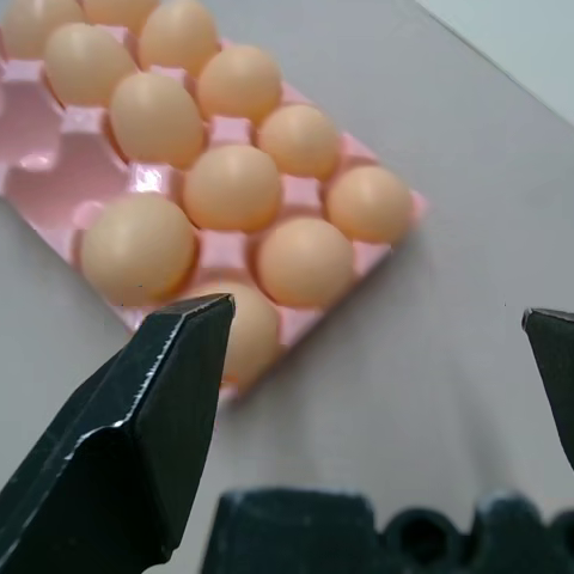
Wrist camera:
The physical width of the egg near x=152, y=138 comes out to 4.0 centimetres.
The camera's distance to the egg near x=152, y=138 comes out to 20.8 centimetres.
